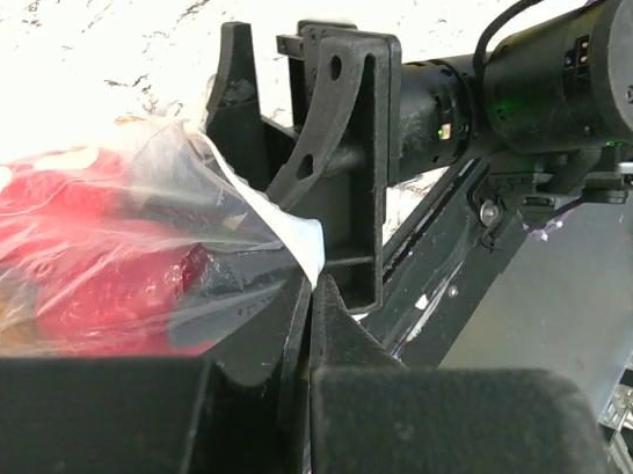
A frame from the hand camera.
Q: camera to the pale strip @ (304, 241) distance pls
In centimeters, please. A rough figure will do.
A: 16
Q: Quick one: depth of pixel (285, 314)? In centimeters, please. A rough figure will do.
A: 10
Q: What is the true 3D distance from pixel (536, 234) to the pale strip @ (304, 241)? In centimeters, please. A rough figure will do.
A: 49
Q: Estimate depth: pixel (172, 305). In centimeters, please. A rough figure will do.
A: 29
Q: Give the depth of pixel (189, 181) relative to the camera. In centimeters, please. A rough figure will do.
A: 26
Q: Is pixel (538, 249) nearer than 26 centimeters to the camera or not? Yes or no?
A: No
